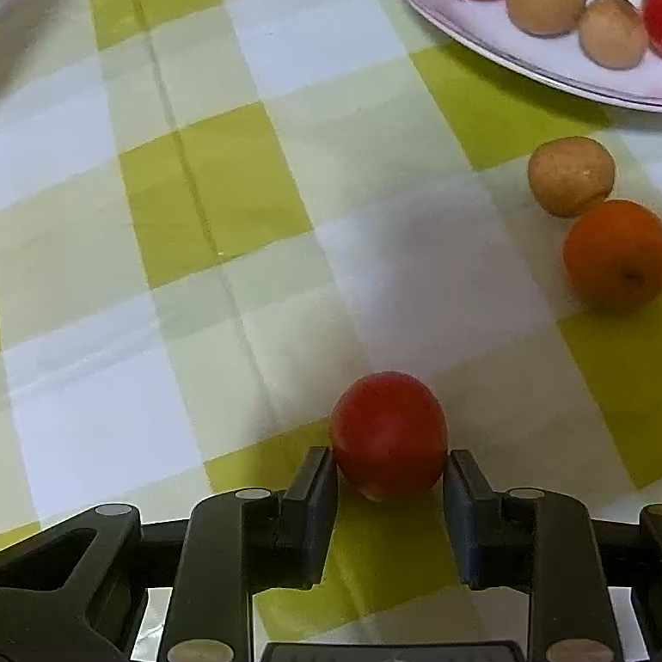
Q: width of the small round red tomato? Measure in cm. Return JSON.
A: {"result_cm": 2.7}
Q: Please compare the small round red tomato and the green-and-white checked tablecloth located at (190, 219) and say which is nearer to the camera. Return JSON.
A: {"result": "small round red tomato"}
